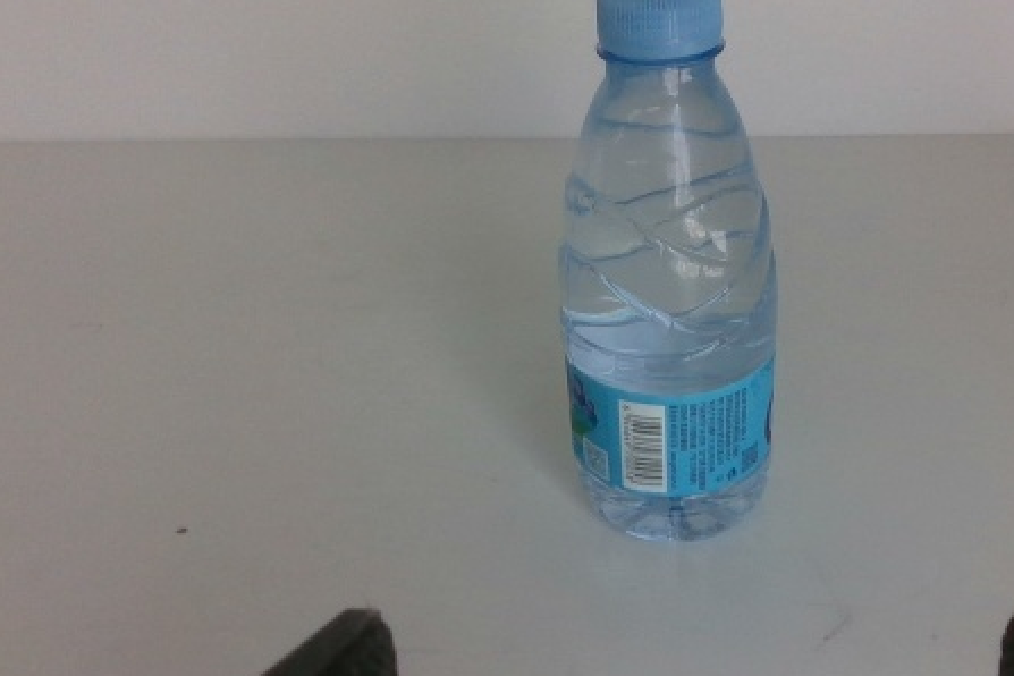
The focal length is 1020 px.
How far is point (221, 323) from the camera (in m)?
0.453
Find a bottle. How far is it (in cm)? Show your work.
Pixel: (668, 257)
Opposite edges: (561, 268), (774, 268)
Span in pixels = 774 - 561 = 213 px
True span ≈ 6.1 cm
Distance from the camera = focal length * true span / span in pixels = 1020 * 6.1 / 213 = 29.2 cm
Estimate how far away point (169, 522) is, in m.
0.343
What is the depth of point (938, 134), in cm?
62.0
